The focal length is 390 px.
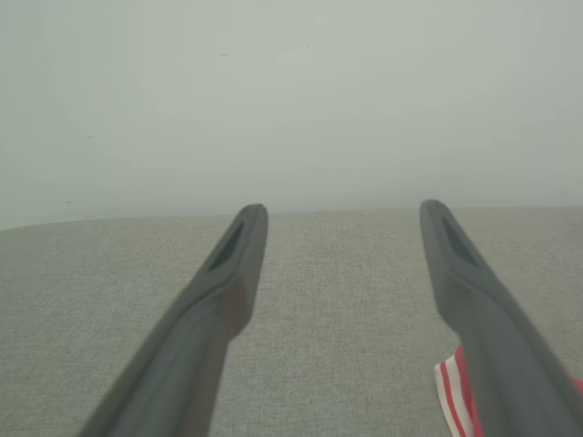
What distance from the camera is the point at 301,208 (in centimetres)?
67.0

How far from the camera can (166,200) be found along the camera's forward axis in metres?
0.676

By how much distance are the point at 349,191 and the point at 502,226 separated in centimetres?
28.1

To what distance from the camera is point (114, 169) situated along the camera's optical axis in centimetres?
65.4

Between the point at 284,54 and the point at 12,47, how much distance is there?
369 mm

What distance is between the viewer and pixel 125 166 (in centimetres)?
64.9

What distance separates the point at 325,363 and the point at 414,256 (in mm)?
153

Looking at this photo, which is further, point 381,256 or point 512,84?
point 512,84

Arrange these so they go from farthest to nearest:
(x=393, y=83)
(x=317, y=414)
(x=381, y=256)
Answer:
(x=393, y=83), (x=381, y=256), (x=317, y=414)

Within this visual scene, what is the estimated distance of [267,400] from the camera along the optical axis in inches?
10.25

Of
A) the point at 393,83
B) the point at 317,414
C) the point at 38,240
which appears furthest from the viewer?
the point at 393,83

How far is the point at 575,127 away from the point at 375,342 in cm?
55.8

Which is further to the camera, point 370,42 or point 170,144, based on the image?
point 170,144

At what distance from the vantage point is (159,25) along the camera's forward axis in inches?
21.29

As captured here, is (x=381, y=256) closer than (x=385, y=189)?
Yes

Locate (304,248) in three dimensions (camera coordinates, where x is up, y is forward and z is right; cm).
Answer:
(-2.9, 40.6, 1.4)

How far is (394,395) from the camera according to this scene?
0.251 m

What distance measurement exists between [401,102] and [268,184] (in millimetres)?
251

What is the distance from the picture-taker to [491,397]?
0.199 feet

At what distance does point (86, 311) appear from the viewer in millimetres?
351

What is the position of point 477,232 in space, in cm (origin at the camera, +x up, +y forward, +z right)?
(-1.6, 41.2, 20.9)

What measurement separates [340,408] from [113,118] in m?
0.536

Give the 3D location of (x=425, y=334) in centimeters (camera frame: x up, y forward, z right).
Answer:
(-8.8, 28.8, 10.1)
